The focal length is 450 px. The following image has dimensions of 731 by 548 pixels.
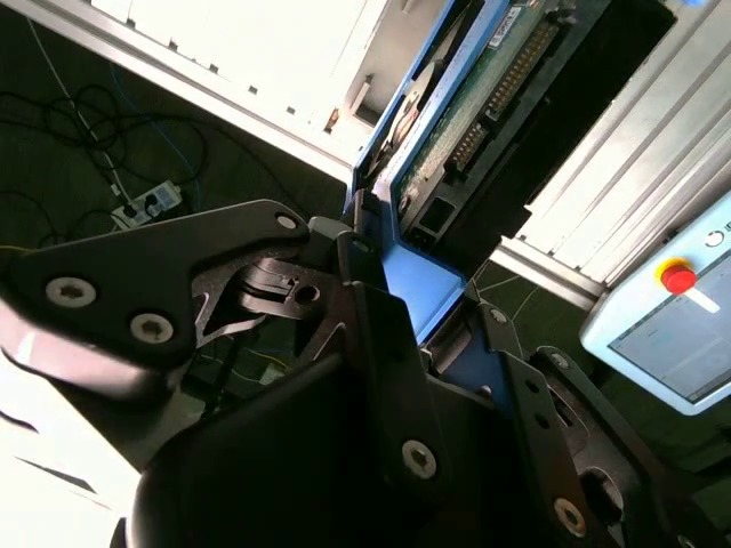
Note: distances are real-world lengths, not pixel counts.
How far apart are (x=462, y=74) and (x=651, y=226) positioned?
17.12 inches

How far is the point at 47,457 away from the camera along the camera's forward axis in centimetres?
7.5

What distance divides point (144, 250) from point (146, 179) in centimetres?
143.7

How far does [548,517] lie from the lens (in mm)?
69

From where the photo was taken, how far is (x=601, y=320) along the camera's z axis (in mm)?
503

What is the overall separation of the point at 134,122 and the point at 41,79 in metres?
0.256

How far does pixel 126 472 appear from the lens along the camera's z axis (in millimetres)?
62

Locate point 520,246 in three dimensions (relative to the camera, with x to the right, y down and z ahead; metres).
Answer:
(0.172, -0.028, 0.497)

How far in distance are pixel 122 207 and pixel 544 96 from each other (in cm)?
152.3

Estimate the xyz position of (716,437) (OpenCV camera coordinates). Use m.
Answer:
(1.385, 0.653, 1.756)

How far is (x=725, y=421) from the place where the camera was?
1705 millimetres

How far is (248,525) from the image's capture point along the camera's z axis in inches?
2.15

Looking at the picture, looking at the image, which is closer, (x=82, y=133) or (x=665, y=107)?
(x=665, y=107)

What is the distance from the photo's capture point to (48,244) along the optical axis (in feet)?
4.776

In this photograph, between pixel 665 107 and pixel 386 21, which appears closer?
pixel 386 21

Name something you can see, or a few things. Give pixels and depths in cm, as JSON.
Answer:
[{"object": "disk", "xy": [480, 103], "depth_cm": 12.1}]

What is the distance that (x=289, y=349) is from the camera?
1.565 metres

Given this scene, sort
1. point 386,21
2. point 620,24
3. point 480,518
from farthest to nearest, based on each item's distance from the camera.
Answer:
point 386,21 > point 620,24 > point 480,518
